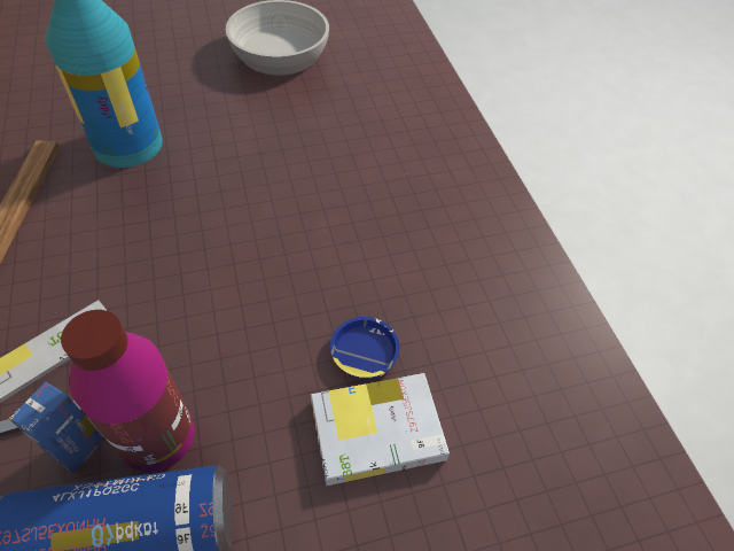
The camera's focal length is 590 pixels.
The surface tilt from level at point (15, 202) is 0°.
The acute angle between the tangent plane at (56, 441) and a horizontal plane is 90°.
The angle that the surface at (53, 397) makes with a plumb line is 89°.
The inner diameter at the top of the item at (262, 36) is 11.1 centimetres.
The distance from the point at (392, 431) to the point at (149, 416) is 16.3 centimetres.
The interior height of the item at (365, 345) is 0.7 centimetres.
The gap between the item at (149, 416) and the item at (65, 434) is 1.0 centimetres.
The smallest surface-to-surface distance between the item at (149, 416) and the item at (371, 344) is 11.1 centimetres.
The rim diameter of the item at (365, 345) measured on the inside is 4.8 centimetres.
